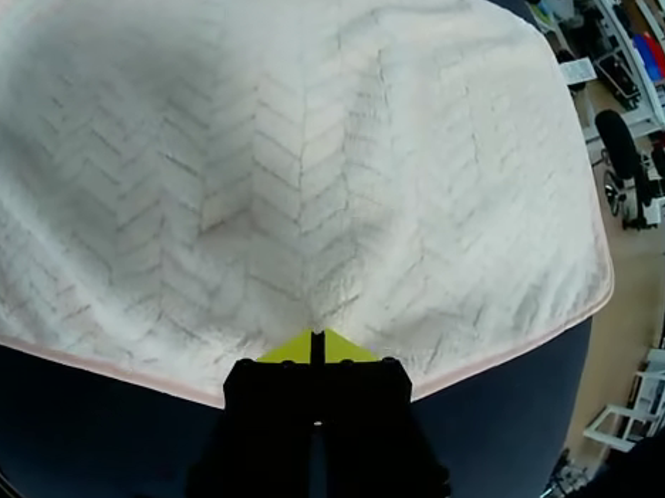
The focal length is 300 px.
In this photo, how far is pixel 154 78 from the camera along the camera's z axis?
0.141 m

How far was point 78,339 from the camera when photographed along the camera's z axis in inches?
4.57

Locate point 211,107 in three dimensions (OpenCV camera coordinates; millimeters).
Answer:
(-70, -82, 149)

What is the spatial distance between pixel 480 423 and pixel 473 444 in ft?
0.068

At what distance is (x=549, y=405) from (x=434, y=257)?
21.8 centimetres

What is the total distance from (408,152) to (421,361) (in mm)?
128

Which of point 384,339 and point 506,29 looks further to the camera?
point 506,29

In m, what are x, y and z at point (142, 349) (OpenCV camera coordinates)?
(-0.098, 0.055, 0.128)

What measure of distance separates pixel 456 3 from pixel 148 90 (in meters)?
0.289

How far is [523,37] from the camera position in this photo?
0.225m

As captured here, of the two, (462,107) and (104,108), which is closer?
(104,108)

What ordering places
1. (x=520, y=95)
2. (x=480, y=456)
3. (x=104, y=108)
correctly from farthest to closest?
(x=520, y=95) > (x=480, y=456) > (x=104, y=108)

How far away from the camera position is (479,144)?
0.629 feet

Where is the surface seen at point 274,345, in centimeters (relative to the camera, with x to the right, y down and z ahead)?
(-2.9, 4.9, 14.5)

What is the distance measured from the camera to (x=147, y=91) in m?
0.140

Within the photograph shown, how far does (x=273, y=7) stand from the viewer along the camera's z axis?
16.2cm

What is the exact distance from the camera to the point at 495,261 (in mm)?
187

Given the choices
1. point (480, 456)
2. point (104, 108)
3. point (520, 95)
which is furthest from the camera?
point (520, 95)

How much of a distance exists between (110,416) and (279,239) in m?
0.152

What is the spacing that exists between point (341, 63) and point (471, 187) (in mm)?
121

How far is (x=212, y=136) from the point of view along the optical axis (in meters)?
0.149

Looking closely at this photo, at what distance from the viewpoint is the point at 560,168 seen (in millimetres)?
217
